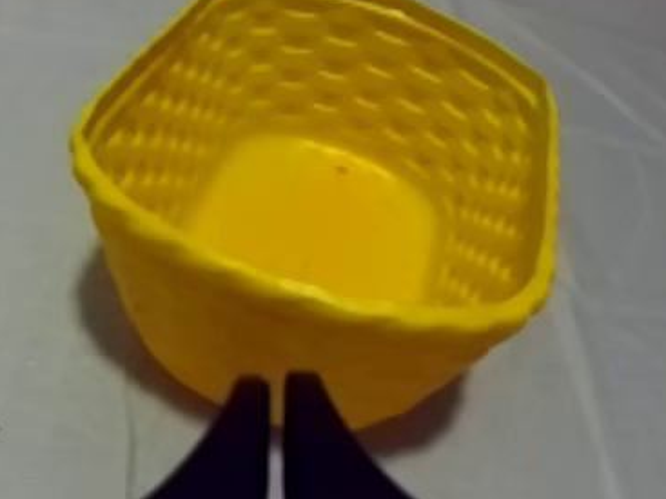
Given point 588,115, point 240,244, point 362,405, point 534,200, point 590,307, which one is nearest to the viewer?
point 362,405

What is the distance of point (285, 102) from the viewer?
40.5cm

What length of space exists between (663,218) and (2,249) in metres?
0.434

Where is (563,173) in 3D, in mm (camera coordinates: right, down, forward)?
(162, -53, 476)

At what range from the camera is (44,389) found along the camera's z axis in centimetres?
27.5

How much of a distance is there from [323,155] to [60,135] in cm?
15.5

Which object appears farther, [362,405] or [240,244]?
[240,244]

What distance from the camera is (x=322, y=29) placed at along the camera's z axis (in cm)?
37.7

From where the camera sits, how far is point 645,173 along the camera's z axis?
0.510 m

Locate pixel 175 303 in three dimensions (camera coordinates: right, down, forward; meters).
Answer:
(-0.052, 0.018, 0.230)

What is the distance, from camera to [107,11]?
0.472 m

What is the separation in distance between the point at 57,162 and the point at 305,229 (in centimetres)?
14.1

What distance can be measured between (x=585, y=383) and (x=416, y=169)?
0.157 metres

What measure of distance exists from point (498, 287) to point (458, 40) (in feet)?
0.489

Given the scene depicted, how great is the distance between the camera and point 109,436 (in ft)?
0.885

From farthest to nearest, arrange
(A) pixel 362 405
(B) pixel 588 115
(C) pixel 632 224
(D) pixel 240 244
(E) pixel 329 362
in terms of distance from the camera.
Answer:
(B) pixel 588 115 > (C) pixel 632 224 > (D) pixel 240 244 > (A) pixel 362 405 > (E) pixel 329 362

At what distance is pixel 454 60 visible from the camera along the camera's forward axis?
1.221ft

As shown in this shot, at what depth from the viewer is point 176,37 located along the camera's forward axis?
30.2cm

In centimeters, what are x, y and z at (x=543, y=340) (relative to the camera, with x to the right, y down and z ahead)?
(11.3, 4.9, 36.7)

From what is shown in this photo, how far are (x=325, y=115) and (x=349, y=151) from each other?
2.6 cm

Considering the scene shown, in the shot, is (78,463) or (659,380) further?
(659,380)

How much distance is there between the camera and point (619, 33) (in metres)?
0.691

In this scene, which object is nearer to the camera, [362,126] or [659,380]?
[659,380]
